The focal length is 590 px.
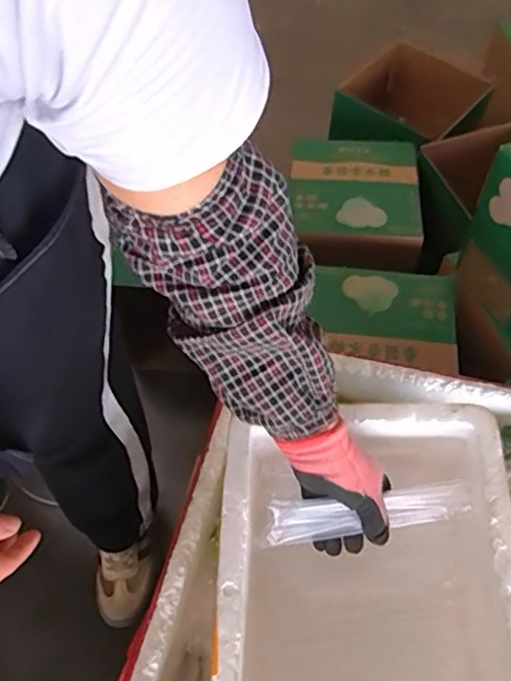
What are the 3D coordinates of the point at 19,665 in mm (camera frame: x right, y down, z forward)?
(-395, 544, 997)

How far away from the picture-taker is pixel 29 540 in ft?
1.578

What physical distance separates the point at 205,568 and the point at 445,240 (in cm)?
79.1

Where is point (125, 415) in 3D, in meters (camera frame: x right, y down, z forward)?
(-0.177, 0.103, 0.812)

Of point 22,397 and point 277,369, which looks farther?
point 22,397

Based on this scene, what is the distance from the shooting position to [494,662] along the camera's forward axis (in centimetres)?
53.0

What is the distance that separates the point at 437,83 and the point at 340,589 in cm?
128.7

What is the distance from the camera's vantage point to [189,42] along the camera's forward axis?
0.779 feet

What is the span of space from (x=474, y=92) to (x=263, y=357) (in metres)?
1.246

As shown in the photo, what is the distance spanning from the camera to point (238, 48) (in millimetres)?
263

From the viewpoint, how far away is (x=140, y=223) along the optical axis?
14.56 inches

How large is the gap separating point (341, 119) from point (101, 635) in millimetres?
1208

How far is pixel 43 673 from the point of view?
99.4cm

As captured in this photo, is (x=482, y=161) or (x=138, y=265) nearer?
(x=138, y=265)

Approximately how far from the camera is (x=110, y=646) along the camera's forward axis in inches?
42.19

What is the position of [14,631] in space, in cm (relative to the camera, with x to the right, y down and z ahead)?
(-41.7, 50.4, 103.1)

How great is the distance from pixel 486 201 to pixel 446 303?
183 millimetres

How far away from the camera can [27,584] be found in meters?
1.095

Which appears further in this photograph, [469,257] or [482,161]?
[482,161]

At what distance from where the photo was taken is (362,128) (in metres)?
1.365

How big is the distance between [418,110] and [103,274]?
45.40 inches

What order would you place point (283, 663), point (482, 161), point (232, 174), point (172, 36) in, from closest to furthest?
point (172, 36) → point (232, 174) → point (283, 663) → point (482, 161)

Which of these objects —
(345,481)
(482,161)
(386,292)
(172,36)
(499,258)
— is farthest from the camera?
(482,161)
